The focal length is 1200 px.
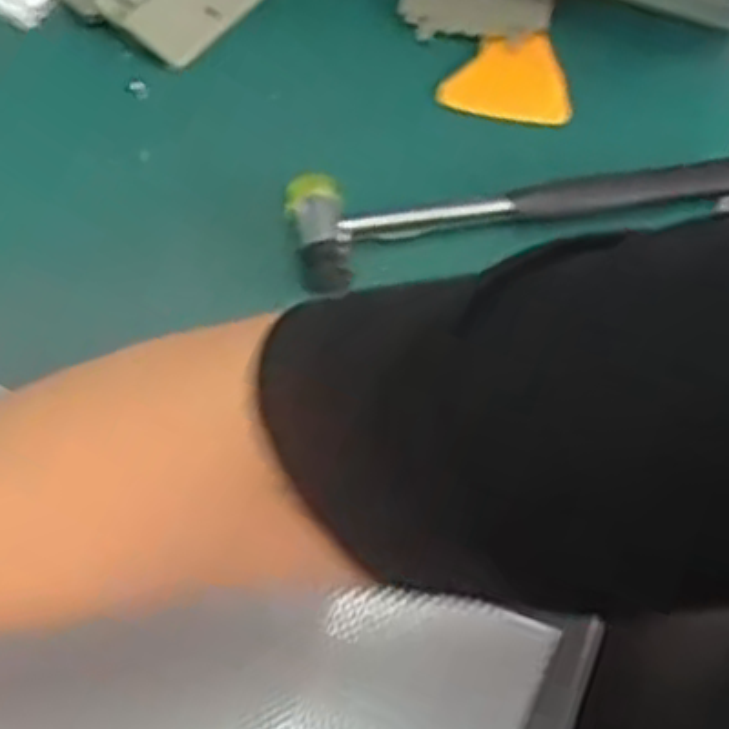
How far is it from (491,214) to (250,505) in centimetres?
29.6

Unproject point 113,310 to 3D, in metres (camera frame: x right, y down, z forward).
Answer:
(-0.129, -0.028, 0.625)

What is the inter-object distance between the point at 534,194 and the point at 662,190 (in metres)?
0.069

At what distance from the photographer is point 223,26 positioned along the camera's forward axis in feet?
2.280

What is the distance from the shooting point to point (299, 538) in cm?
36.5

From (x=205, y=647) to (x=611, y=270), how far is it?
0.961 ft

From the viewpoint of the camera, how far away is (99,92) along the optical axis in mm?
673

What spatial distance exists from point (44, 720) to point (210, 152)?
30.7 cm

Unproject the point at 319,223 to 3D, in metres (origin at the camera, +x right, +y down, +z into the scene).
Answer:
(-0.022, -0.070, 0.595)

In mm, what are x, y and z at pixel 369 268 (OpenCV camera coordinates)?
(3, -48, 597)

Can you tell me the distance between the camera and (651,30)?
704mm

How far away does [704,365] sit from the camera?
0.279 metres

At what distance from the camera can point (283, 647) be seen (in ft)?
1.708

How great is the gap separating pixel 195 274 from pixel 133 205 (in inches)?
2.31

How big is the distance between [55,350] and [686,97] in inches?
15.19

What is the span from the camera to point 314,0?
69.9cm

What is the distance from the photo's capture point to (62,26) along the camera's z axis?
2.259 ft

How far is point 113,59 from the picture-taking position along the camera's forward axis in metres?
0.682
